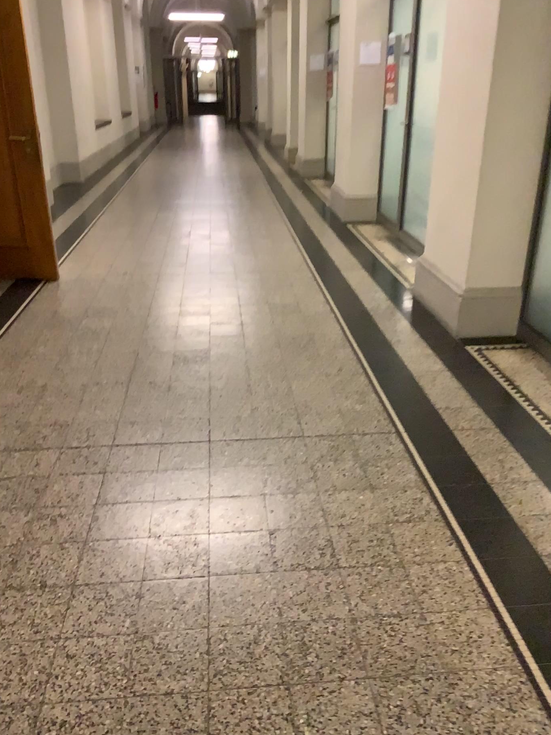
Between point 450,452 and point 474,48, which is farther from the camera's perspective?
point 474,48

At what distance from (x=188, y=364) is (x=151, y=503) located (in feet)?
4.04

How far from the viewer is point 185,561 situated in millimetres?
2019

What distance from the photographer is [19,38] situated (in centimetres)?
431

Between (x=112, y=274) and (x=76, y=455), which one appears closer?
(x=76, y=455)

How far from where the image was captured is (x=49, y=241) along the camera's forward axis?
15.5 ft

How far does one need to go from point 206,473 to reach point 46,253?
2919 millimetres

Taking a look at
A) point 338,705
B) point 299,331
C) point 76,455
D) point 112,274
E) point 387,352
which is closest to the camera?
point 338,705

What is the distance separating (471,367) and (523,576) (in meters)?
1.61

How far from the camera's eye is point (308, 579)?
6.38ft

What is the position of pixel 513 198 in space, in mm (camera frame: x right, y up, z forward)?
(1307, 925, 3501)

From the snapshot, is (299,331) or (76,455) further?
(299,331)

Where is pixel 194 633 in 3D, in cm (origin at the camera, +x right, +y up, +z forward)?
(-22, -72, 175)

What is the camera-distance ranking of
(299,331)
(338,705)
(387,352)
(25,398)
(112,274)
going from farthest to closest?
(112,274), (299,331), (387,352), (25,398), (338,705)

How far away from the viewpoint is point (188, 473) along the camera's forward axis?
97.5 inches

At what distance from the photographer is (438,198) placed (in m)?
4.14

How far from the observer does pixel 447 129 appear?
3.97m

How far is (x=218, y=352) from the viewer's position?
356cm

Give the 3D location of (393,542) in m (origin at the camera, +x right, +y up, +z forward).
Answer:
(0.39, -0.57, 2.11)

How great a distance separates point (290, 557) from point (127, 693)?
2.11 ft

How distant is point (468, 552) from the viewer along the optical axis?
2055 mm

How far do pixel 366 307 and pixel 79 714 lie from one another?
3169mm

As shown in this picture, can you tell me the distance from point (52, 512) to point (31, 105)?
3368 mm
